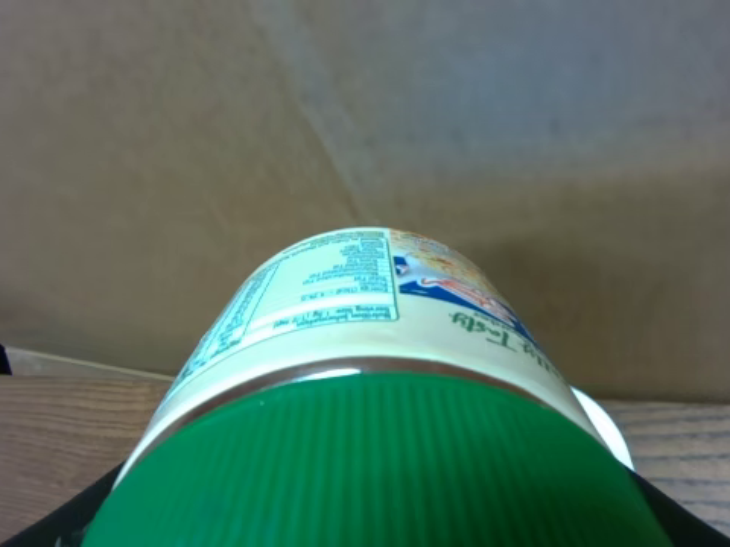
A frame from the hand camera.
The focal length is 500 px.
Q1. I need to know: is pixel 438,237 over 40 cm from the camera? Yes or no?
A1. no

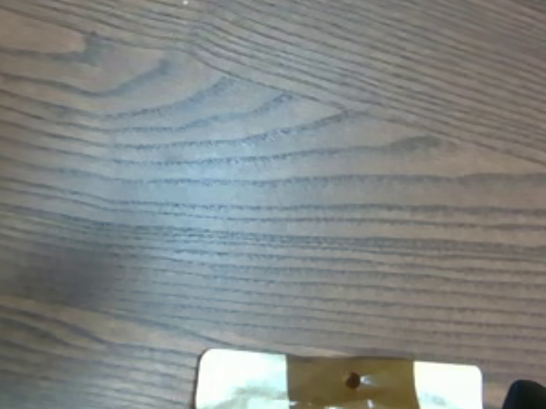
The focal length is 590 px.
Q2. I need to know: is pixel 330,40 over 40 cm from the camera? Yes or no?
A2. no

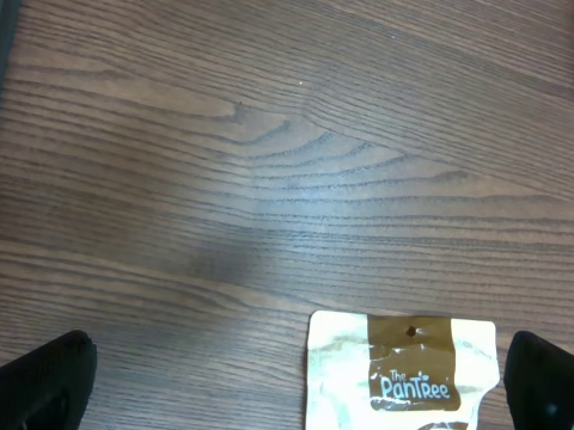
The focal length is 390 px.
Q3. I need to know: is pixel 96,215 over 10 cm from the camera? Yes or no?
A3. yes

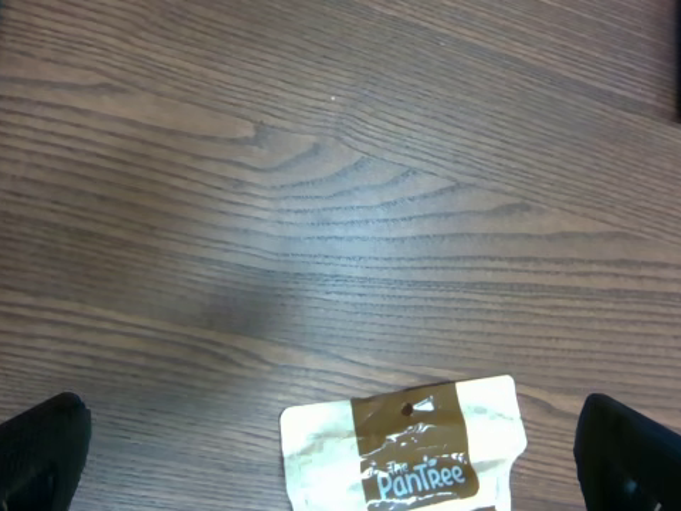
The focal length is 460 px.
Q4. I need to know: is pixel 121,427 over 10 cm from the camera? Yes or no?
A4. yes

